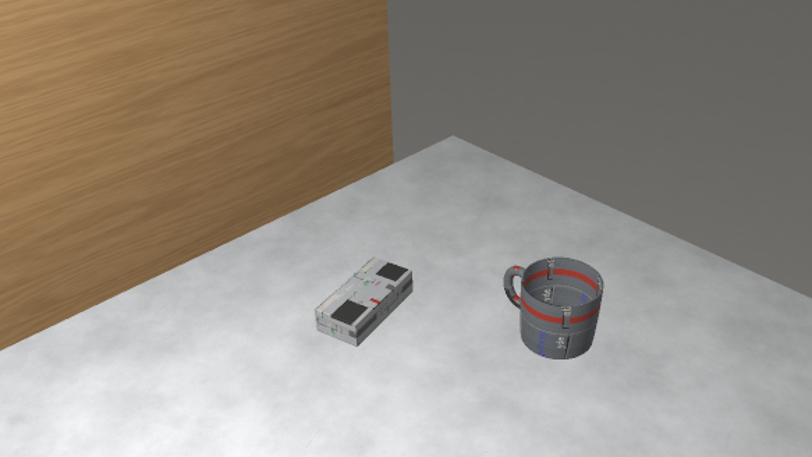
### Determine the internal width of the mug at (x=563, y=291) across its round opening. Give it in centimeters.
Around 7.6 centimeters.

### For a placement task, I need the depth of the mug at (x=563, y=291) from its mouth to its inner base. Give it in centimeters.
Around 6.1 centimeters.

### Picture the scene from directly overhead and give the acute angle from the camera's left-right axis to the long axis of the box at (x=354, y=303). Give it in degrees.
Around 58°.

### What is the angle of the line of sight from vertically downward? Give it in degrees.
Around 56°.

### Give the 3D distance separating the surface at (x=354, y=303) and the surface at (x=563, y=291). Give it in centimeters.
Around 21.4 centimeters.

